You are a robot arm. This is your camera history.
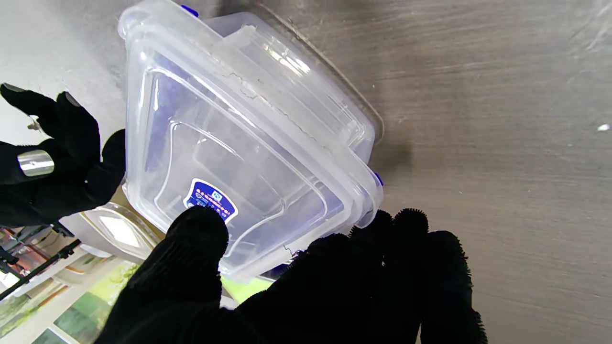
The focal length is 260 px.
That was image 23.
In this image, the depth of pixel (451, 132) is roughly 0.15 m.
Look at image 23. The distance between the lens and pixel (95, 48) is 0.24 m.
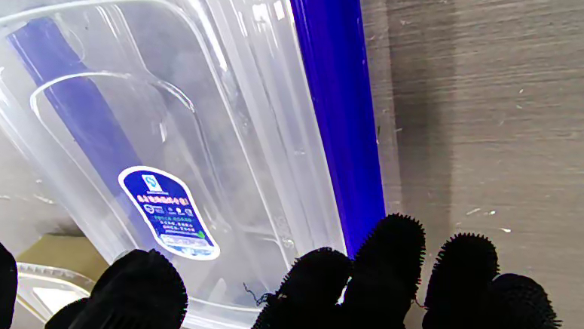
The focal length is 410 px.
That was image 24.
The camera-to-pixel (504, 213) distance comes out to 0.20 m.
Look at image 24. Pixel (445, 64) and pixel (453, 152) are 0.04 m apart.
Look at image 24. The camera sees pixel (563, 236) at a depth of 0.20 m.
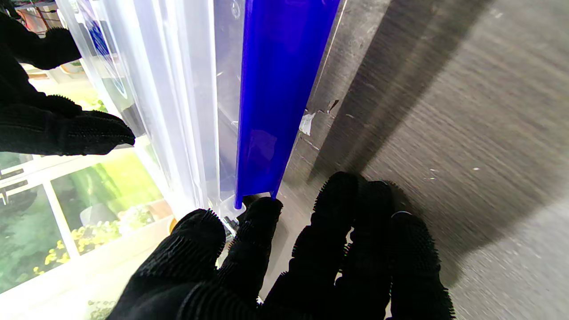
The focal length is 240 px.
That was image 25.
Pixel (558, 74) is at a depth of 0.06 m.
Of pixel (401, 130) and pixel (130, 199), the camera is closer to pixel (401, 130).
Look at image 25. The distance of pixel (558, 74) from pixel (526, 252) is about 0.06 m.
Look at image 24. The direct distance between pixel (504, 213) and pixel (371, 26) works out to 0.11 m.
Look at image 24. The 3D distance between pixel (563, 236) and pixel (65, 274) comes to 0.36 m.
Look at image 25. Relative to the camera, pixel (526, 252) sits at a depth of 0.08 m.
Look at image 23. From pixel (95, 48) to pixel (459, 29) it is 0.29 m.
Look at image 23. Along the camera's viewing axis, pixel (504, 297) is 0.22 m out.
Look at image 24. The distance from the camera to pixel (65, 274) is 0.35 m.
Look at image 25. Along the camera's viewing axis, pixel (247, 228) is 0.12 m out.
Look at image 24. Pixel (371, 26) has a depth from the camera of 0.17 m.
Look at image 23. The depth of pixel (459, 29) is 0.12 m.
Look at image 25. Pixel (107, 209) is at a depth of 0.47 m.
